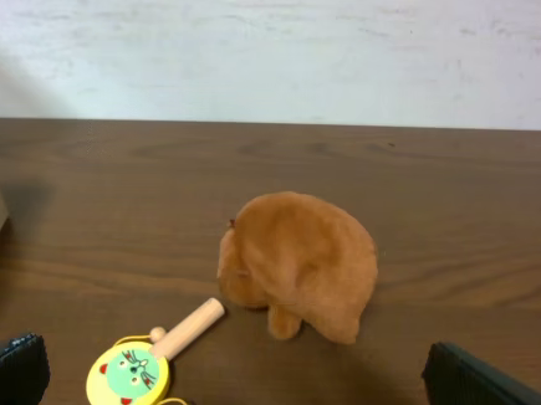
Teleop here, how wide is the plush at [299, 256] so I can set the jaws (m)? No need to be exact. Digits only.

0.11

